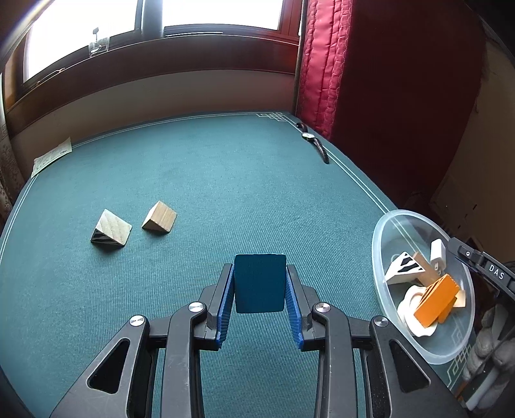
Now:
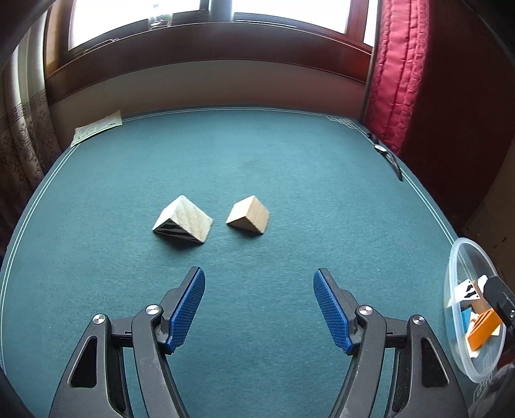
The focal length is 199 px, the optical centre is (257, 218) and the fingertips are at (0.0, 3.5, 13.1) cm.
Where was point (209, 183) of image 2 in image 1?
[133, 196]
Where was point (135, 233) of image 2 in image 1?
[79, 244]
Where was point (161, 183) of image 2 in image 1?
[97, 201]
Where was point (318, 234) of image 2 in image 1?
[219, 226]
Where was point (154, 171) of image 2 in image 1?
[94, 191]
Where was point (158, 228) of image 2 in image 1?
[92, 238]
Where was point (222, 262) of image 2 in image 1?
[137, 258]
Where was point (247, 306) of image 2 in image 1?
[153, 292]
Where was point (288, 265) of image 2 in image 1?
[188, 256]
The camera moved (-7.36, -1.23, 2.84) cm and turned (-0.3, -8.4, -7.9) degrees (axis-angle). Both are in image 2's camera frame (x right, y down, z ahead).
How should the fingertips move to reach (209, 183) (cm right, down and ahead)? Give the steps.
Match in image 1: (133, 196)
Lens distortion: too large to triangulate
Estimated depth ≈ 23.2 cm
Right of the camera ≈ -5.8 cm
Down from the camera ≈ -4.2 cm
Offset = (right, down, depth) − fingertips = (-5.8, -4.2, 23.2) − (0.0, 3.5, 13.1) = (-5.8, -7.7, 10.1) cm
Between the fingers? no
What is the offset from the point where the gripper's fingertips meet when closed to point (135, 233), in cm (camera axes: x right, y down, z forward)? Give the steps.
Match in image 1: (79, 244)
Lens distortion: too large to triangulate
Estimated depth ≈ 17.5 cm
Right of the camera ≈ -12.4 cm
Down from the camera ≈ 1.5 cm
Offset = (right, down, depth) − fingertips = (-12.4, 1.5, 17.5) − (0.0, 3.5, 13.1) = (-12.4, -2.0, 4.4) cm
Between the fingers? no
